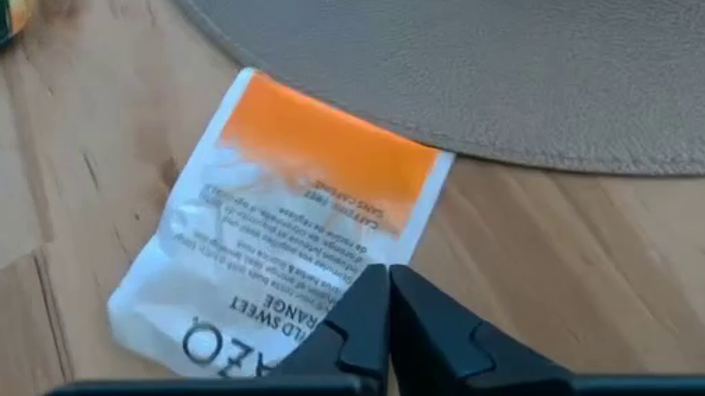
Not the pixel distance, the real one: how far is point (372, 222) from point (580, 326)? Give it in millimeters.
51 millimeters
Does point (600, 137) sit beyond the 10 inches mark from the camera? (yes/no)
no
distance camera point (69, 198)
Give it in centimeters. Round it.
14 centimeters
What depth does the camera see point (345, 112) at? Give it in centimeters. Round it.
12 centimeters
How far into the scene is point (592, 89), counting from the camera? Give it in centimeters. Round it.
11 centimeters
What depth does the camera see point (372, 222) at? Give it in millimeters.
112 millimeters
